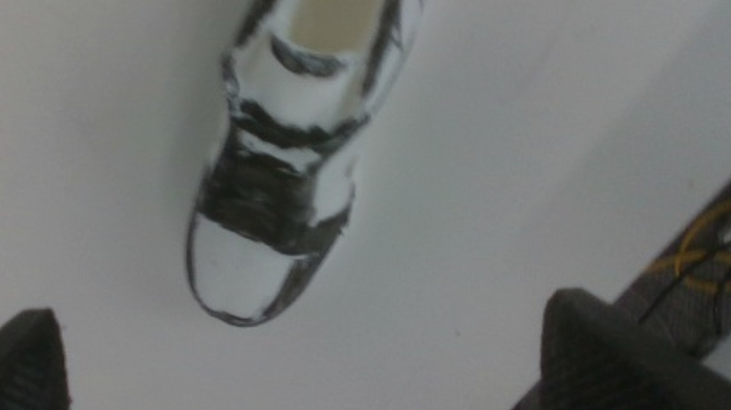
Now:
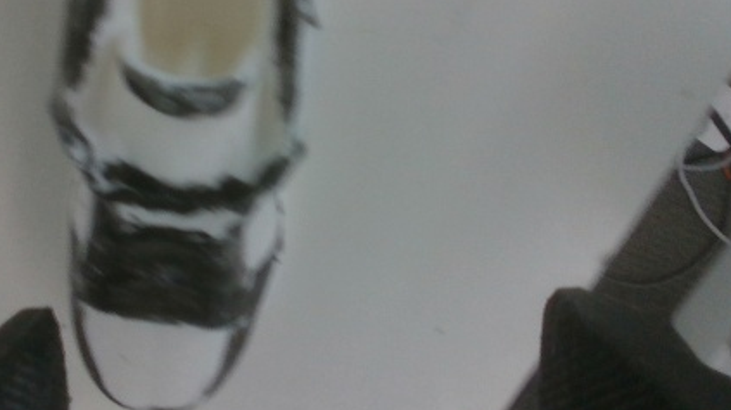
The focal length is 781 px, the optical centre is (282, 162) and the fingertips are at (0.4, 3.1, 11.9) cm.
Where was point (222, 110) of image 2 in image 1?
[323, 76]
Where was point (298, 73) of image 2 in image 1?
[378, 71]
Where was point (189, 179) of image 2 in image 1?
[291, 121]
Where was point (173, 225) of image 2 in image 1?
[273, 155]
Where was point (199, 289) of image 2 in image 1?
[278, 215]
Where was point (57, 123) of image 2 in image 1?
[222, 66]
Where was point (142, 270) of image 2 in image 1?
[245, 191]
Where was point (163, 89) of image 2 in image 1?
[291, 52]
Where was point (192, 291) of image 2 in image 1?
[273, 216]
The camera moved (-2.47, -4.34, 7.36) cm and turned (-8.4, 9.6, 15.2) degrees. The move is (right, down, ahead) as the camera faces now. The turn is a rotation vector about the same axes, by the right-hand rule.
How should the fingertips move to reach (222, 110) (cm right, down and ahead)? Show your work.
In image 1: (323, 76)
Lens distortion: small
Corrected for the turn = (323, 76) rotated by (8.4, -9.6, -15.2) degrees = (152, -33)
Disparity in y = -33 - 110 = -143 px
Pixels from centre = -33 - 162 = -195 px
Depth = (focal length × move down - pixels from centre × move ahead) / disparity = (781 × (-4.34) - (-195) × 7.36) / (-143) = (-3389.54 - (-1435.2)) / (-143) = -1954.34 / (-143) = 13.7 cm
Right of the camera = (x - centre x) × depth / focal length = (222 - 282) × 13.7 / 781 = -1.1 cm
Down from the camera = (y - centre y) × depth / focal length = (110 - 162) × 13.7 / 781 = -0.9 cm
Offset = (right, down, depth) - fingertips = (-1.1, -0.9, 13.7) - (0.4, 3.1, 11.9) = (-1.5, -4.0, 1.8) cm
Is that point where the fingertips would close? no
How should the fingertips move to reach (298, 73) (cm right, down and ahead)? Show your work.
In image 1: (378, 71)
Lens distortion: small
Corrected for the turn = (378, 71) rotated by (8.4, -9.6, -15.2) degrees = (205, -52)
Disparity in y = -52 - 73 = -125 px
Pixels from centre = -52 - 162 = -214 px
Depth = (focal length × move down - pixels from centre × move ahead) / disparity = (781 × (-4.34) - (-214) × 7.36) / (-125) = (-3389.54 - (-1575.04)) / (-125) = -1814.5 / (-125) = 14.5 cm
Right of the camera = (x - centre x) × depth / focal length = (298 - 282) × 14.5 / 781 = 0.3 cm
Down from the camera = (y - centre y) × depth / focal length = (73 - 162) × 14.5 / 781 = -1.7 cm
Offset = (right, down, depth) - fingertips = (0.3, -1.7, 14.5) - (0.4, 3.1, 11.9) = (-0.1, -4.8, 2.6) cm
Is that point where the fingertips would close? no
